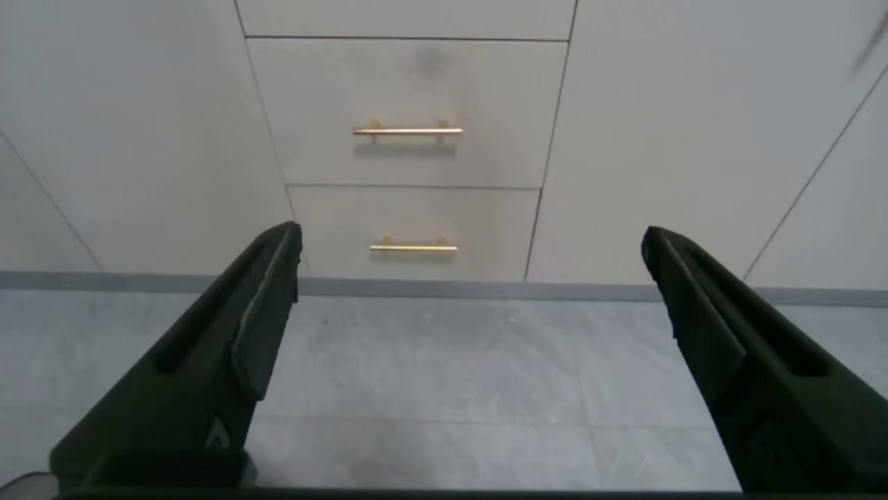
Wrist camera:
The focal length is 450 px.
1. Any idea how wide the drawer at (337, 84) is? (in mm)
Roughly 206 millimetres
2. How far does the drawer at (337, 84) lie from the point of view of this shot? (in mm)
Roughly 588 millimetres
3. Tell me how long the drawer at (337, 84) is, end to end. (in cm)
Roughly 38.8 centimetres
